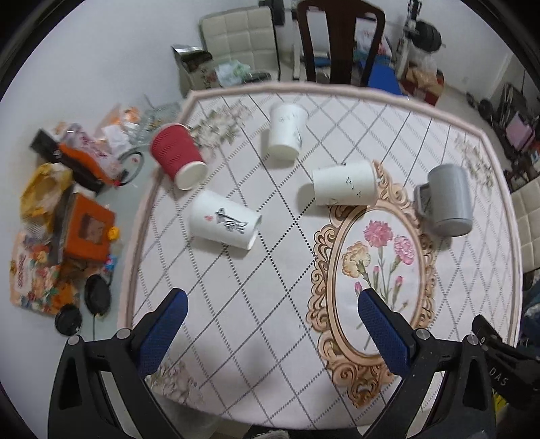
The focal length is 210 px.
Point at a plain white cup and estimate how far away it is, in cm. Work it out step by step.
Location: (216, 218)
Endpoints: (217, 241), (230, 200)
Span in the image = sqrt((230 - 217)^2 + (241 - 200)^2) = 43 px
Real span ≈ 5.8 cm
Depth = focal length * real span / span in the image = 210 * 5.8 / 43 = 28.3 cm
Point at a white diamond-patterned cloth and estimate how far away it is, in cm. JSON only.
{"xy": [244, 345], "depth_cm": 26.4}
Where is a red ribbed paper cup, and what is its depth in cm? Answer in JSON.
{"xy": [173, 148], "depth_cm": 30.4}
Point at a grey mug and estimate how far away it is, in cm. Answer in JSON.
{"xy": [447, 192], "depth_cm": 23.0}
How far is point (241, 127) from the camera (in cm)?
38.7
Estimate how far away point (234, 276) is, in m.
0.30
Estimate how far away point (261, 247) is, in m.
0.31
